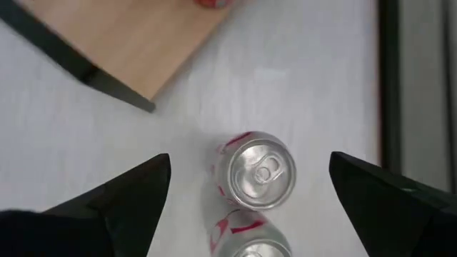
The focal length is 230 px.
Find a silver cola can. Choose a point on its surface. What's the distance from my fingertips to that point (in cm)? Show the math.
Where the fingertips would meet: at (249, 168), depth ~ 10.9 cm
Silver cola can: at (253, 170), depth ~ 17.9 cm
Forward = object depth - fingertip depth = 17.9 - 10.9 = 7.0 cm
Right of the fingertips ~ 1.0 cm
Down from the fingertips ~ 1.3 cm
Straight-line distance = sqrt(forward**2 + right**2 + down**2) = sqrt(7.0**2 + 1.0**2 + 1.3**2) = 7.2 cm
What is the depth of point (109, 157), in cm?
27.0
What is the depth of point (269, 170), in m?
0.180
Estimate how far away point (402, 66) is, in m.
0.335
